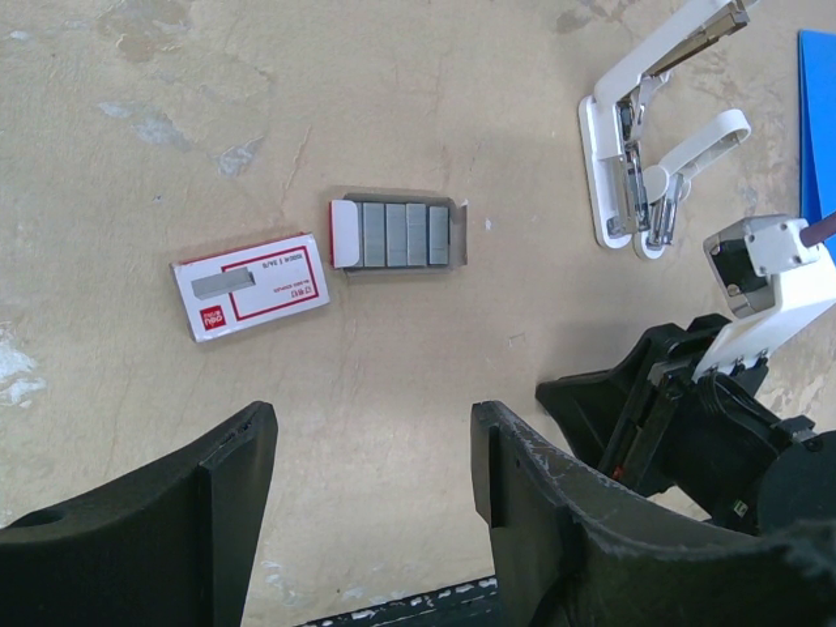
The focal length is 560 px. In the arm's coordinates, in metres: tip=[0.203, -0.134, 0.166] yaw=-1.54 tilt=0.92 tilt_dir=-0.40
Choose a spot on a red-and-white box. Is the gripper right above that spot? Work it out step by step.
Red-and-white box: at (256, 284)
Spot straight below the gripper: (246, 360)
Gap right in the image ~ 0.001 m
Gap up in the image ~ 0.038 m
Image right, in the arm's axes = (cos(yaw), sin(yaw)) = (cos(-1.54), sin(-1.54)) = (0.031, -1.000)
Image up, in the arm's axes = (-sin(yaw), cos(yaw)) = (1.000, 0.031)
Move = gap right * image right + gap up * image up = 0.001 * (0.031, -1.000) + 0.038 * (1.000, 0.031) = (0.038, 0.000) m
New position = tip + move = (0.203, -0.134) + (0.038, 0.000) = (0.241, -0.134) m
Length of the move = sqrt(0.038**2 + 0.000**2) = 0.038 m
Lined up (within 0.02 m)? 0.038 >= 0.02, so no
